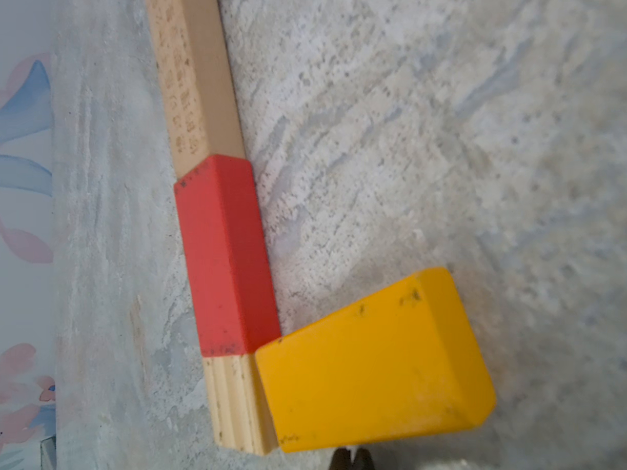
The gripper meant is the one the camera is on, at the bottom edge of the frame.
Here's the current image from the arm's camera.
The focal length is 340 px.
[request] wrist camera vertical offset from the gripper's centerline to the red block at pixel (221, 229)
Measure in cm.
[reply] 5.0 centimetres up.
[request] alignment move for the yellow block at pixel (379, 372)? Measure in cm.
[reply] 0.4 centimetres to the right, 3.7 centimetres up.
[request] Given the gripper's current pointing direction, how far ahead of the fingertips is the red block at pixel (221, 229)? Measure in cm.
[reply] Approximately 3.9 centimetres.
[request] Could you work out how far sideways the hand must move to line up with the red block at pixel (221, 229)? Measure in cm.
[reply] 4.3 centimetres to the left.
